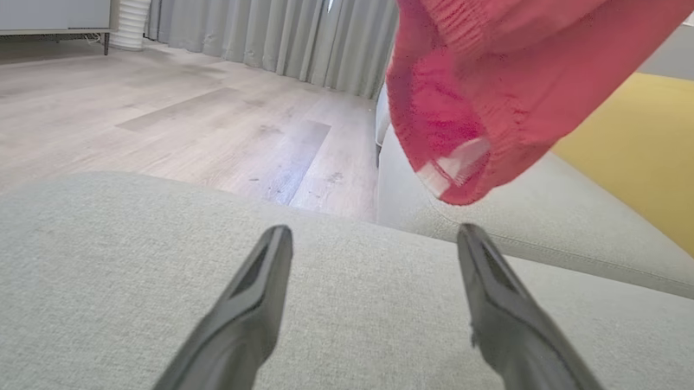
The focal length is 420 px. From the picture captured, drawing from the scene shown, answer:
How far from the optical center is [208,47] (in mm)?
3615

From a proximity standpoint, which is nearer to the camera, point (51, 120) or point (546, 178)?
point (546, 178)

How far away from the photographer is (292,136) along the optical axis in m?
2.054

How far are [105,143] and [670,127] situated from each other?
65.28 inches

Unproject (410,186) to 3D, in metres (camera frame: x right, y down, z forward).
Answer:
(0.122, -0.016, 0.801)

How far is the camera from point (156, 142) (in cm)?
156.2

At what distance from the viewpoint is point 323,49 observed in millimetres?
3578

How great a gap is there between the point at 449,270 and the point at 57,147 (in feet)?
4.462

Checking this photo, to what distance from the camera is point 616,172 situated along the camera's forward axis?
112.1 cm

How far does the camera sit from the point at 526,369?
0.068 m

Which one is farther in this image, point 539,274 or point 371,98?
point 371,98

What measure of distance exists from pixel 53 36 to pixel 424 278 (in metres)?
3.159

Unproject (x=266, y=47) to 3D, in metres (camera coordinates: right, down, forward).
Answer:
(-0.660, -1.233, 3.595)

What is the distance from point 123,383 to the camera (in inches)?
8.39

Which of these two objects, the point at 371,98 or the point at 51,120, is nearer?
the point at 51,120

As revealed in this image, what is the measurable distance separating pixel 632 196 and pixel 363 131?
1654mm

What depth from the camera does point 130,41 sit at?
294.0cm
